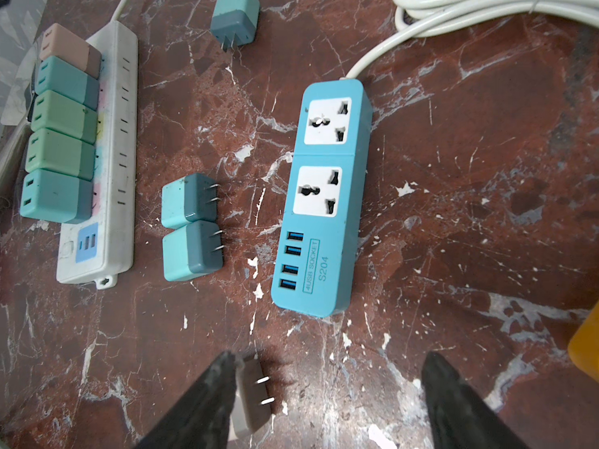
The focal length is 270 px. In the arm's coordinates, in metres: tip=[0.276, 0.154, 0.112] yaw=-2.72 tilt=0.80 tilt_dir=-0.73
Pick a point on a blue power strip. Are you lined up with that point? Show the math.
Blue power strip: pixel (325, 199)
Spot straight below the gripper: (385, 324)
Gap right in the picture ~ -0.033 m
Gap up in the picture ~ 0.080 m
Picture right, in the arm's axes = (cos(yaw), sin(yaw)) = (cos(-2.72), sin(-2.72)) = (-0.912, -0.409)
Picture up, in the arm's axes = (-sin(yaw), cos(yaw)) = (0.409, -0.912)
Move = gap right * picture right + gap up * picture up = -0.033 * (-0.912, -0.409) + 0.080 * (0.409, -0.912) = (0.063, -0.059) m
New position = tip + move = (0.276, 0.154) + (0.063, -0.059) = (0.339, 0.095) m
Length of the move = sqrt(0.063**2 + (-0.059)**2) = 0.086 m
Lined up (within 0.02 m)? 0.086 >= 0.02, so no
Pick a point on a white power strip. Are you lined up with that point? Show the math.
White power strip: pixel (116, 152)
Spot straight below the gripper: (385, 324)
Gap right in the picture ~ -0.288 m
Gap up in the picture ~ 0.155 m
Picture right, in the arm's axes = (cos(yaw), sin(yaw)) = (cos(-2.72), sin(-2.72)) = (-0.912, -0.409)
Picture up, in the arm's axes = (-sin(yaw), cos(yaw)) = (0.409, -0.912)
Move = gap right * picture right + gap up * picture up = -0.288 * (-0.912, -0.409) + 0.155 * (0.409, -0.912) = (0.326, -0.024) m
New position = tip + move = (0.276, 0.154) + (0.326, -0.024) = (0.602, 0.130) m
Length of the move = sqrt(0.326**2 + (-0.024)**2) = 0.327 m
Lined up (within 0.02 m)? 0.327 >= 0.02, so no
